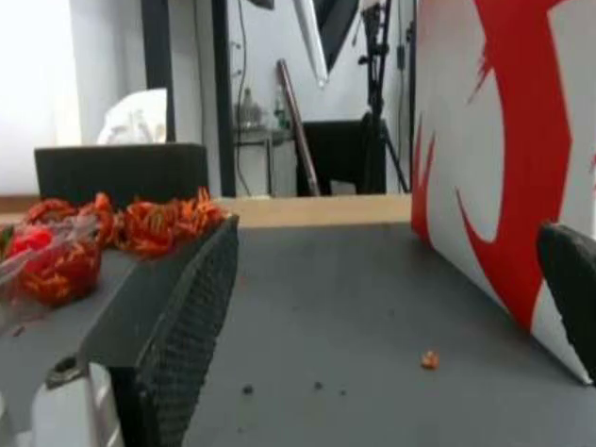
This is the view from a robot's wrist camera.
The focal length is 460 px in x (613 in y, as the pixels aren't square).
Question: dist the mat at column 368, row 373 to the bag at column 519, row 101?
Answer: 13.7 cm

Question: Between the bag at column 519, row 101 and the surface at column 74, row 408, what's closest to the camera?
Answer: the surface at column 74, row 408

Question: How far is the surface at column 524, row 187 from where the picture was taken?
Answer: 23.5 cm

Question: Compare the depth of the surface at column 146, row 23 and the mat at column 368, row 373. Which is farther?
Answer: the surface at column 146, row 23

